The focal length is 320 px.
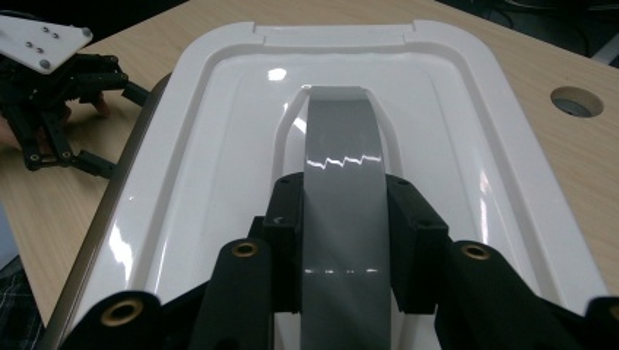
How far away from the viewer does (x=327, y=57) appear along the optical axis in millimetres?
212

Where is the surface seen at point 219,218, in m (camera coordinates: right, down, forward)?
(-0.043, 0.021, 0.153)

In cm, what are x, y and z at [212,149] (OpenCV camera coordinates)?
(-5.4, -1.4, 17.8)

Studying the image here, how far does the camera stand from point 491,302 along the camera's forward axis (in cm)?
5.4

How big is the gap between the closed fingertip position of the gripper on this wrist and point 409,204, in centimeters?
3.6

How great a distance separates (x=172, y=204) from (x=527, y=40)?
472 mm

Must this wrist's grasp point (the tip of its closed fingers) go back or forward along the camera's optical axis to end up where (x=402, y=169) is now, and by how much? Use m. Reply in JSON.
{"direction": "forward", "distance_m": 0.053}

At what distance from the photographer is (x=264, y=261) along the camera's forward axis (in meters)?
0.07

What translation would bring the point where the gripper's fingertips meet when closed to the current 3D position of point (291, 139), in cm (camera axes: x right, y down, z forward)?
(-1.9, -2.7, 6.8)

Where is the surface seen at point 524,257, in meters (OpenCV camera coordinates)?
(0.082, 0.032, 0.120)

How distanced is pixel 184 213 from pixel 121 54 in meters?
0.41

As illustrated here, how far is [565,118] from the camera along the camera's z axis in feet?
1.07

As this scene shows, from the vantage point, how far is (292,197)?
86mm

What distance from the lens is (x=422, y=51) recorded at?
0.21 meters

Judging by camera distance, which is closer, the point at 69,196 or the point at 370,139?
the point at 370,139

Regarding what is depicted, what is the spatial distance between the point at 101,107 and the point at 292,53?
279mm

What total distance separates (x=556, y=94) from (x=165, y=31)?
529 millimetres

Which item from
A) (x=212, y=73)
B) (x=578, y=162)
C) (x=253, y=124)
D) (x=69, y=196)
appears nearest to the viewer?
(x=253, y=124)

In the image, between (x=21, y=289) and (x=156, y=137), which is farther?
(x=21, y=289)

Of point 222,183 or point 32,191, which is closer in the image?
point 222,183

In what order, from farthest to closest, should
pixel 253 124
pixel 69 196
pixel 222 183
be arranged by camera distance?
pixel 69 196, pixel 253 124, pixel 222 183

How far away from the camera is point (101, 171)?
12.14 inches

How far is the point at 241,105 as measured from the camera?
19.5cm

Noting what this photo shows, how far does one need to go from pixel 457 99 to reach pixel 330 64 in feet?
0.27

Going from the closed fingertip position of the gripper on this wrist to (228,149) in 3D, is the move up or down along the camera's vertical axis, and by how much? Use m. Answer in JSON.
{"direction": "up", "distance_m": 0.021}

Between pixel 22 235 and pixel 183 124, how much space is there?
0.25m

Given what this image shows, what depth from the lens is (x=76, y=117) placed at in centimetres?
38.8
